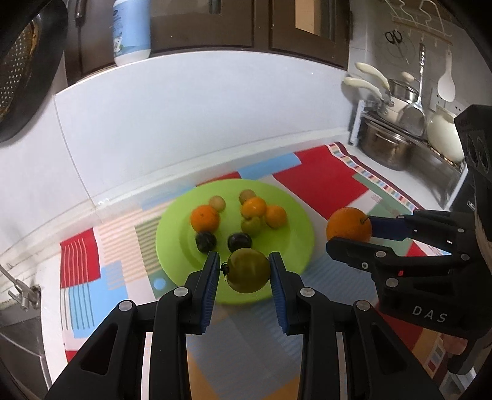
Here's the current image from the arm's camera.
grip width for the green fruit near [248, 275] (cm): 2.5
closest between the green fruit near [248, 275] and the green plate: green fruit
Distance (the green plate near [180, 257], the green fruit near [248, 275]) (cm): 15.1
